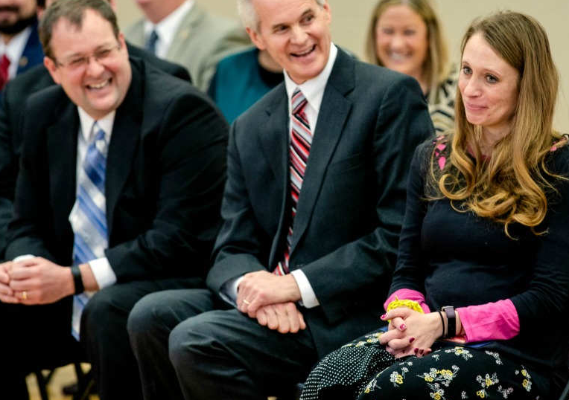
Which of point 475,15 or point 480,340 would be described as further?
point 475,15

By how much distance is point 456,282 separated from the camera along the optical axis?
16.2 ft

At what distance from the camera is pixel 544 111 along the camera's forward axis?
4.82 metres

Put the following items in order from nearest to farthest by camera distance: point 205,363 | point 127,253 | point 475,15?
point 205,363 < point 127,253 < point 475,15

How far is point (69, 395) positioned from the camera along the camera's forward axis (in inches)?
351

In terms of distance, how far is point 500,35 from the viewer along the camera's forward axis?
4.82 metres

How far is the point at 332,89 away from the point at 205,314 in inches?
34.1

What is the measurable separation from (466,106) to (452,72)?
350 centimetres

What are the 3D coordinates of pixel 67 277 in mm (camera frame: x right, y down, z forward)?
(-758, 272, 6454)

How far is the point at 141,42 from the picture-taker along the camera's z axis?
420 inches

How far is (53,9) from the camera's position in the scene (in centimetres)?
674

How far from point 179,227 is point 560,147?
2.04m

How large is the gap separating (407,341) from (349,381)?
206 mm

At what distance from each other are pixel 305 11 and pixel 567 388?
1.97 meters

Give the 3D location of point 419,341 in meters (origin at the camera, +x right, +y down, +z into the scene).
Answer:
(0.35, 0.37, 4.77)

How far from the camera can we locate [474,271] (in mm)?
4910

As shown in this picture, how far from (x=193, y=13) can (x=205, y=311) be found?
4.45 metres

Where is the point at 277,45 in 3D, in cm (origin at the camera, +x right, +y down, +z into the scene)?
(-2, -51, 607)

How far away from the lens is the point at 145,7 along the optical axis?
10581 mm

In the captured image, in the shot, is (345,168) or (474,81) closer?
(474,81)

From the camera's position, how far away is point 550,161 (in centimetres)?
478

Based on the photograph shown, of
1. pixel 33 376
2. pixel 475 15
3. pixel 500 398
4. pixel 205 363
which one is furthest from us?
pixel 475 15

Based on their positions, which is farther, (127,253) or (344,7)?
(344,7)
